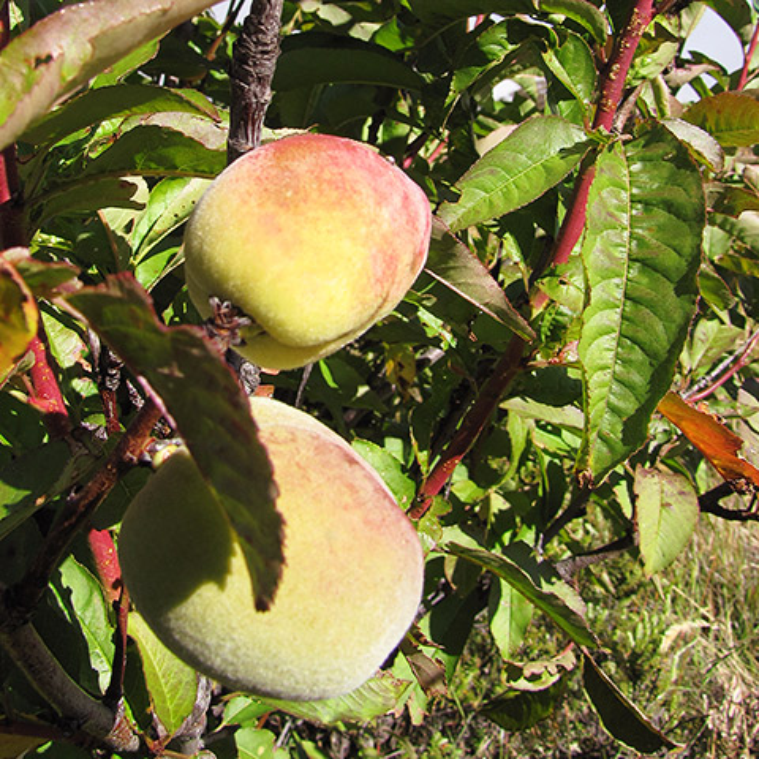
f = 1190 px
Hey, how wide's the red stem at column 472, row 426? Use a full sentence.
From the image, the width of the red stem at column 472, row 426 is estimated at 6 mm.

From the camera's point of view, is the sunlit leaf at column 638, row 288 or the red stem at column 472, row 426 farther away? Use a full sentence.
Of the red stem at column 472, row 426 and the sunlit leaf at column 638, row 288, the more distant from the viewpoint is the red stem.

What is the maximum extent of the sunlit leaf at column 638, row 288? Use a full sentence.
In real life, the sunlit leaf at column 638, row 288 is about 87 mm long.

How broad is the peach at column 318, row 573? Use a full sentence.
For the peach at column 318, row 573, the width is 57 mm.

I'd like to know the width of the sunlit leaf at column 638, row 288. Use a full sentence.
To grasp the sunlit leaf at column 638, row 288, the gripper must open about 26 mm.

